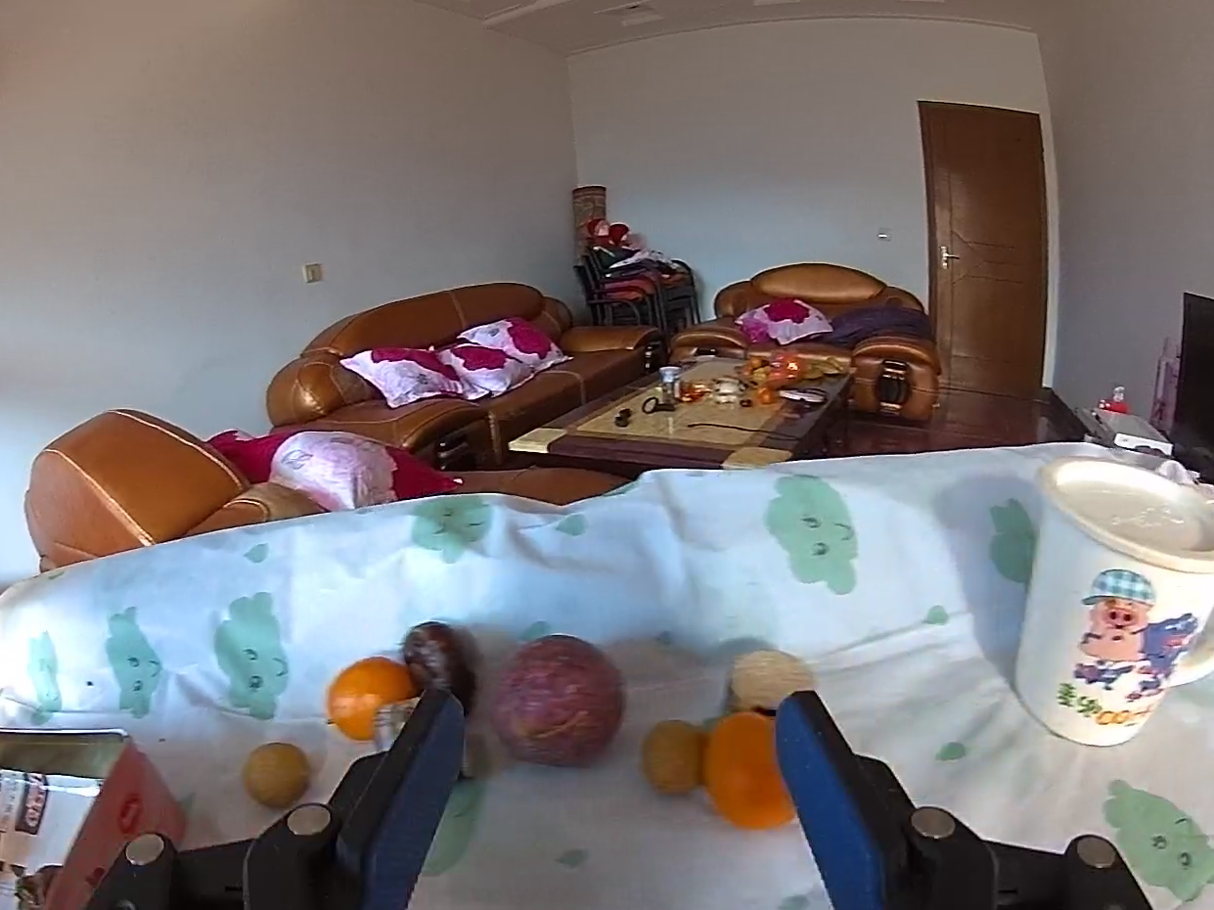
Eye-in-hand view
If you scatter-plot the objects' pixel coordinates on matplotlib's default y-up axes without inverting them, which of the small brown fruit at (674, 757) or the lidded mug is plotted higher? Answer: The small brown fruit
Which way should I push the lidded mug to get it farther from the small brown fruit at (674, 757): right or left, from the camera's view? Answer: Right
If the image is read out row by row starting from the top, is the orange at (742, 771) reached before the lidded mug? Answer: No
Which direction, left or right as seen in the image, should the lidded mug be nudged to get it farther from the purple fruit at (558, 700)? Answer: Right
In the image, which direction should the purple fruit at (558, 700) be nudged to increase its distance from the orange at (742, 771), right or left? Answer: Left
